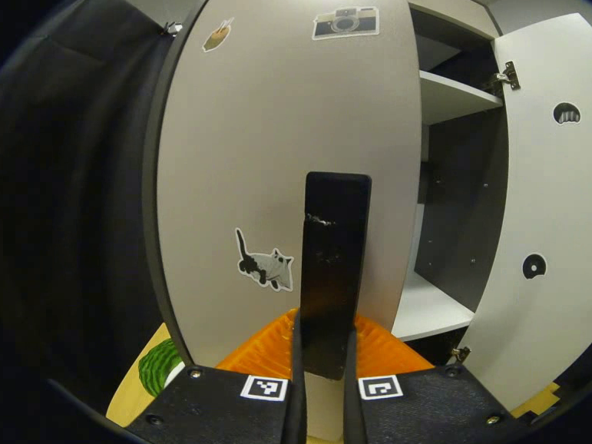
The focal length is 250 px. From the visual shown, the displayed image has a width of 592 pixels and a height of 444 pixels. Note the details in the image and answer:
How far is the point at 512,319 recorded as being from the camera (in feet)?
0.267

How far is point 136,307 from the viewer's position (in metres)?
0.276

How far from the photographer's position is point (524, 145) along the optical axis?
8.0cm

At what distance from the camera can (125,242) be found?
0.877ft

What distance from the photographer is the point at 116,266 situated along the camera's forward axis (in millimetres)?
258

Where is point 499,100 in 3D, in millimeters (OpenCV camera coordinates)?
(119, -81, 90)

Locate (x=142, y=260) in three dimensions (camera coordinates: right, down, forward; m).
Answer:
(-0.212, 0.063, 0.287)

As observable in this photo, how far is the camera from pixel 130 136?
25.0cm

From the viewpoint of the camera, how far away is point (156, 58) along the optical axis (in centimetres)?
23.6

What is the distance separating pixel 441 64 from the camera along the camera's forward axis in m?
0.137

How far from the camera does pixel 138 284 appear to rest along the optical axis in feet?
0.926
